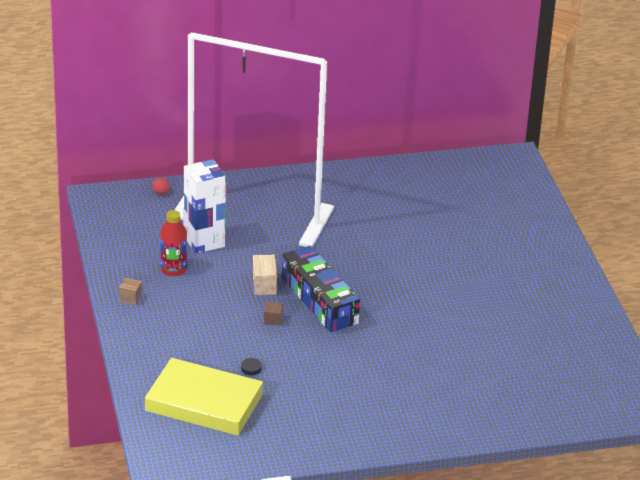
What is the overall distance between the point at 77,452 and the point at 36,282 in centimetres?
72.6

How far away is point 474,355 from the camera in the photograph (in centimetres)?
446.6

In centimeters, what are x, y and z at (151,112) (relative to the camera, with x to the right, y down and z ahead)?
(-38.7, -29.3, 494.1)

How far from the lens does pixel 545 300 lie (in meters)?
4.63

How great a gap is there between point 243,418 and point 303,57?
2.665ft

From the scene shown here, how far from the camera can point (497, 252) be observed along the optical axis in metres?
4.76

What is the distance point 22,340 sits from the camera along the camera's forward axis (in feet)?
19.11

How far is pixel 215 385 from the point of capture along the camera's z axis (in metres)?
4.30

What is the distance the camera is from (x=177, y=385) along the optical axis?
4.30 m

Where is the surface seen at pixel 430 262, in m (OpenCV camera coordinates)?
(0.243, 0.049, 4.721)

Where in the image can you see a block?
(264, 274)

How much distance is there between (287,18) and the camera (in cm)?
487.3

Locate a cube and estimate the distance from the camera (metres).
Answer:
(273, 313), 4.503 metres

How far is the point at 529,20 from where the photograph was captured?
5.02 meters

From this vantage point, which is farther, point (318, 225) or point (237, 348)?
point (318, 225)

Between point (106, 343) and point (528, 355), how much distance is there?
877 millimetres

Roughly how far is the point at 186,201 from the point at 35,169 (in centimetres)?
188.6

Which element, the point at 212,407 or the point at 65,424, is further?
the point at 65,424

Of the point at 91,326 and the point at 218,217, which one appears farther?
the point at 91,326
